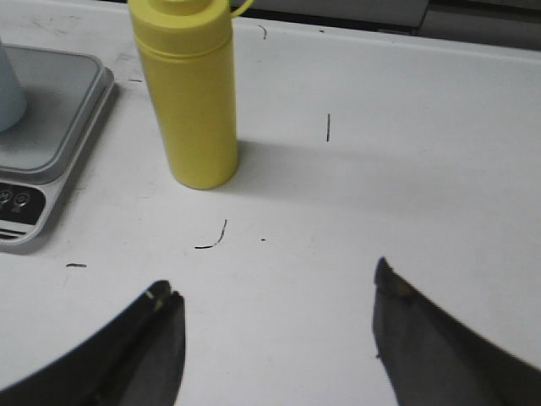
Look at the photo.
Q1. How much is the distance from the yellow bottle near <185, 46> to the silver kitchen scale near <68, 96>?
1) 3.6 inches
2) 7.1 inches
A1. 2)

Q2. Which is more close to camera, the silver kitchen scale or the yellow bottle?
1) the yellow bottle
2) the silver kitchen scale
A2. 1)

